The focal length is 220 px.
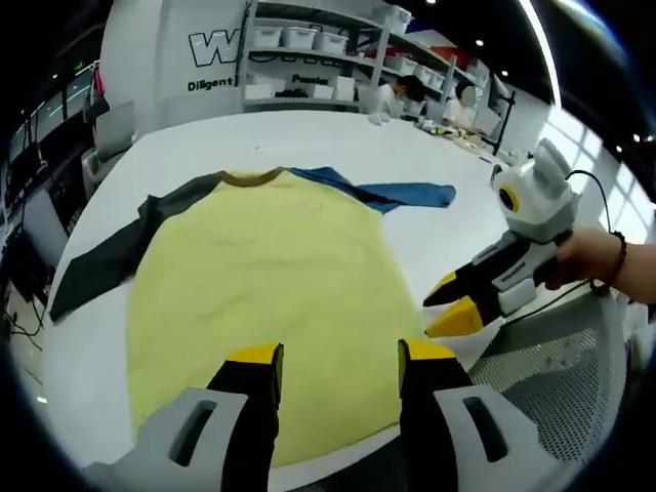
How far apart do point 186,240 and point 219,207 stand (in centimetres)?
7.7

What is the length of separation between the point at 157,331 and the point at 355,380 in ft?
0.64

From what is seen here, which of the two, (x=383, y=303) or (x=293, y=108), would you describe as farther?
(x=293, y=108)

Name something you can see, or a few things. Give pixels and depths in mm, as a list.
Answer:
- shirt (260, 287): 210 mm

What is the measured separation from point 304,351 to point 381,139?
755 millimetres

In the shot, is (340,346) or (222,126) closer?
(340,346)

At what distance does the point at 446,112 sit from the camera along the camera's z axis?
5.553 feet

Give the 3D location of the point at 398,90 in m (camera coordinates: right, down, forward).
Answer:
(0.536, -1.265, 1.388)

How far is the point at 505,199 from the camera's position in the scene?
0.470 ft

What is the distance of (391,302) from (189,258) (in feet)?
0.78

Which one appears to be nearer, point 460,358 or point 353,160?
point 460,358

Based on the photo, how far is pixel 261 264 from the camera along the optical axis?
0.23 m

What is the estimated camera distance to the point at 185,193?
0.30 meters

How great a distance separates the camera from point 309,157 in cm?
47.8

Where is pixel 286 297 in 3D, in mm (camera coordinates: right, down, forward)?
(-46, 51, 207)

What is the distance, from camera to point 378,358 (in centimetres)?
17.5

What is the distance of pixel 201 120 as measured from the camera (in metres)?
0.76

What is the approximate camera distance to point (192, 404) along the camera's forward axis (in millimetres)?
45
